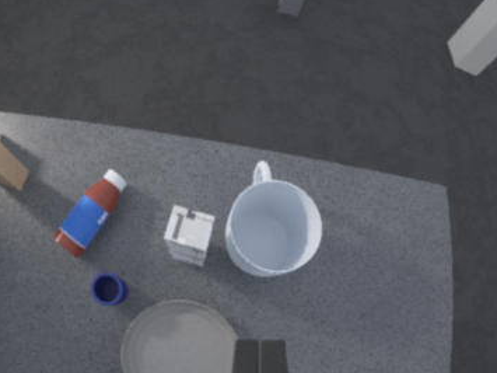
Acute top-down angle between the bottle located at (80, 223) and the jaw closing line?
approx. 60°
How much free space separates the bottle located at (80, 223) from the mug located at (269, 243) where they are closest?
approx. 14 cm
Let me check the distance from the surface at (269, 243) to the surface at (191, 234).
approx. 16 cm
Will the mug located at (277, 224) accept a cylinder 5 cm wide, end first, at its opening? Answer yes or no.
yes
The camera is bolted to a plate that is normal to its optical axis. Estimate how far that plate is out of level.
approx. 22°
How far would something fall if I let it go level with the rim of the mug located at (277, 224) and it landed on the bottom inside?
approx. 10 cm
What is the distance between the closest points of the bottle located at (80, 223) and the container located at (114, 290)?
approx. 4 cm
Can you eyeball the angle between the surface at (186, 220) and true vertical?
approx. 90°
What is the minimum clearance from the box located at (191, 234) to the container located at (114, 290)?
approx. 7 cm
